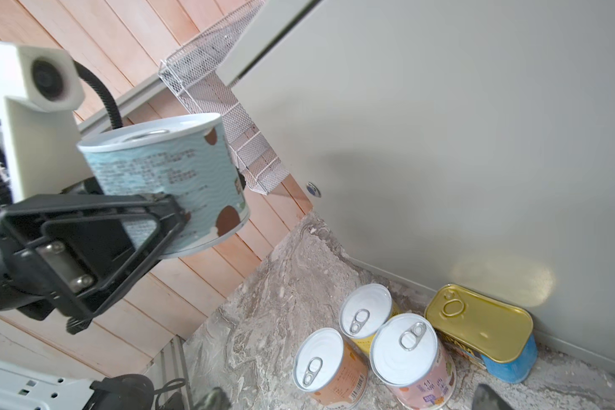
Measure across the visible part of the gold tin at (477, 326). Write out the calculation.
Real size ≈ 9.9 cm
Edge pixels: (426, 308), (525, 344)
Size in pixels = sqrt((525 - 426)^2 + (344 - 308)^2) = 105 px
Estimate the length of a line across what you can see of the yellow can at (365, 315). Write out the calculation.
Real size ≈ 7.3 cm
Edge pixels: (349, 338), (385, 287)
Size in pixels = sqrt((385 - 349)^2 + (338 - 287)^2) = 62 px
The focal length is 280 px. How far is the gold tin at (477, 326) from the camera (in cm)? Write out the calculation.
Distance = focal length * real size / size in pixels = 280 * 9.9 / 105 = 26.4 cm
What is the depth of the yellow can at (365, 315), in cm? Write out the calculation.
Distance = focal length * real size / size in pixels = 280 * 7.3 / 62 = 33.0 cm
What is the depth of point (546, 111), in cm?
13.6
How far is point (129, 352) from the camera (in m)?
0.690
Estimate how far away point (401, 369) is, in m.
0.278
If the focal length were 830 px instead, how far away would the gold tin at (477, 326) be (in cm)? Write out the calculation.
Distance = focal length * real size / size in pixels = 830 * 9.9 / 105 = 78.3 cm
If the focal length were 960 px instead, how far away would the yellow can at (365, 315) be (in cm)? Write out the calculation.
Distance = focal length * real size / size in pixels = 960 * 7.3 / 62 = 113.0 cm
